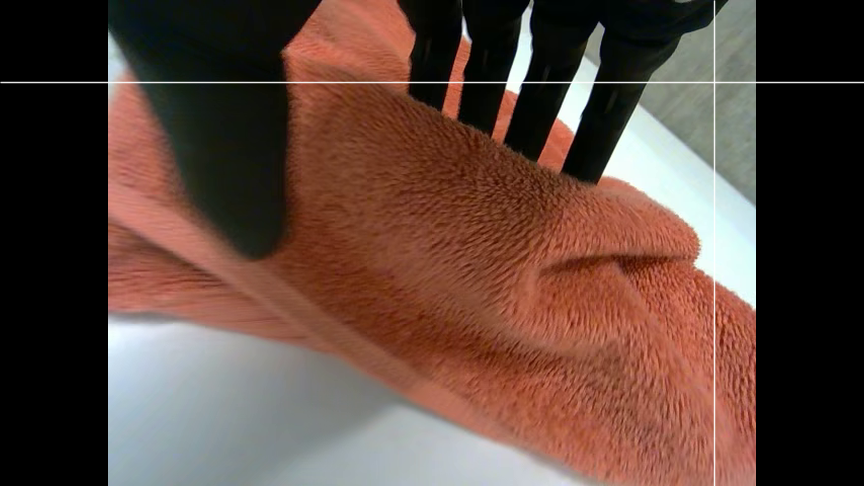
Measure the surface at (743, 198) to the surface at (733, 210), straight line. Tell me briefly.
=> The direct distance between the surface at (743, 198) and the surface at (733, 210) works out to 83mm.
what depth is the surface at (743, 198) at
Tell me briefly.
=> The surface at (743, 198) appears at a camera distance of 560mm.
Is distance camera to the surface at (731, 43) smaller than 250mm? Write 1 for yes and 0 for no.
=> 0
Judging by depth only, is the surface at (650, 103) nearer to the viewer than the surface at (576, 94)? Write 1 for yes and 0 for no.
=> 0
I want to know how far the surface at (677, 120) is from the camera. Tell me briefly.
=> From the lens, the surface at (677, 120) is about 615mm away.
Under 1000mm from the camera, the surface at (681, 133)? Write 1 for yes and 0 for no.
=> 1
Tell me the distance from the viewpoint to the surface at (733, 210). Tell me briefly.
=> The distance between the lens and the surface at (733, 210) is 504mm.
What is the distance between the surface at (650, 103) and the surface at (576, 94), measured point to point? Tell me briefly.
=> The real-world distance between the surface at (650, 103) and the surface at (576, 94) is approximately 205mm.
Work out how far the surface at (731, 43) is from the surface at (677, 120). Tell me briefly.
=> Straight-line distance, the surface at (731, 43) to the surface at (677, 120): 115mm.
